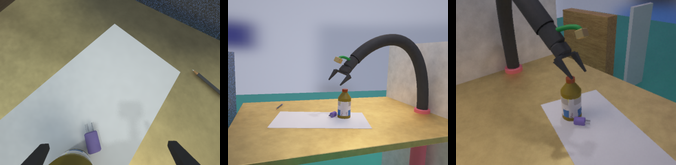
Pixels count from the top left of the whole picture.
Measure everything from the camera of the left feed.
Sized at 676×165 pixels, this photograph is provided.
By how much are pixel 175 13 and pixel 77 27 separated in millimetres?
377

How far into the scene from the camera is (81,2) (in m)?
0.404

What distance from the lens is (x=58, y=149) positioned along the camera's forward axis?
0.782 ft

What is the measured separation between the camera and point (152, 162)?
26.4cm

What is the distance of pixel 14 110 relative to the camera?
0.249m

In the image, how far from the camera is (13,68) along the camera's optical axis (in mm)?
282

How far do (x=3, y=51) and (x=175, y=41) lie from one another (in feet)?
1.565

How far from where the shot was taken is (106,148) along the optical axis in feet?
0.839

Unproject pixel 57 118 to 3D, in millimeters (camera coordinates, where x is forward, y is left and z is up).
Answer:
(259, 105, -73)

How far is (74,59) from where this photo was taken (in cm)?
31.9

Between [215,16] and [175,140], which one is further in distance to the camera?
[215,16]

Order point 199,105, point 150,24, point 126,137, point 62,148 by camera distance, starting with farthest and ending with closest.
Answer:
point 150,24, point 199,105, point 126,137, point 62,148

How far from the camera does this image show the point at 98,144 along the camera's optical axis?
233mm

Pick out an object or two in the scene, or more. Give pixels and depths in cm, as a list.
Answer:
- charger [92, 141]: 23.1 cm
- pencil [207, 82]: 37.0 cm

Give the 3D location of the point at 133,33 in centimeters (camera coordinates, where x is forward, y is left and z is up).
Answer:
(39.7, -7.3, 14.9)

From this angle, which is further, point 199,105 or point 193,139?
point 199,105

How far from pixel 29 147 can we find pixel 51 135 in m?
0.040

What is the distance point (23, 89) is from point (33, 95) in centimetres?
2.6
